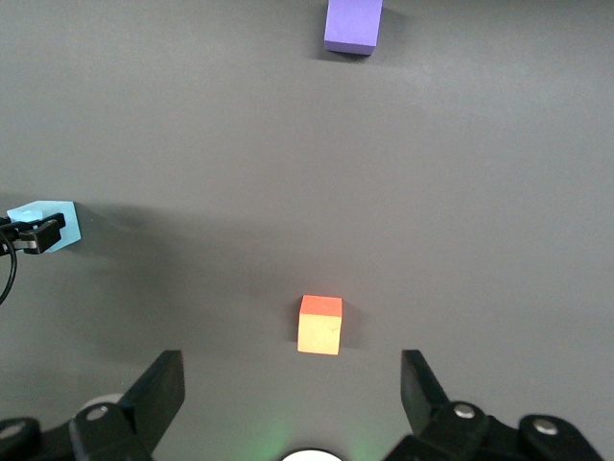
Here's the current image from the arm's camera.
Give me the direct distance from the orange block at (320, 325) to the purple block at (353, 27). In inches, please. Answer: Straight line: 15.1 inches.
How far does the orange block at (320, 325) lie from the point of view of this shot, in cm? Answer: I'd say 52.6 centimetres.
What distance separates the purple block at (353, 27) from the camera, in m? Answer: Approximately 0.426 metres.
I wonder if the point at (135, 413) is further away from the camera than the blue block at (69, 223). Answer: no
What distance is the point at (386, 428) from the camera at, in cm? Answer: 63.6 centimetres, roughly.
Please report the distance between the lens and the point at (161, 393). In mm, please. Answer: Its depth is about 132 millimetres.
